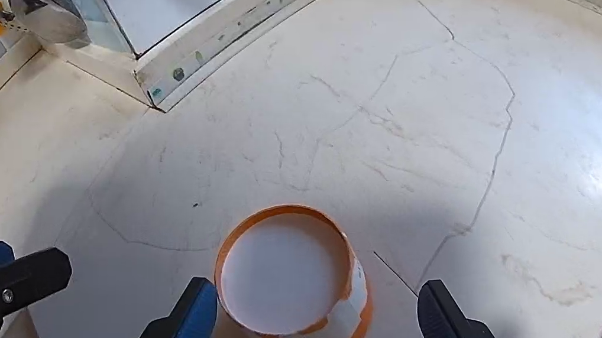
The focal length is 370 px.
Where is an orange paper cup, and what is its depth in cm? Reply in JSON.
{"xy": [289, 275], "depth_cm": 12.0}
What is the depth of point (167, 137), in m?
0.24
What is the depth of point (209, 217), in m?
0.19
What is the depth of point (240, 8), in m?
0.28
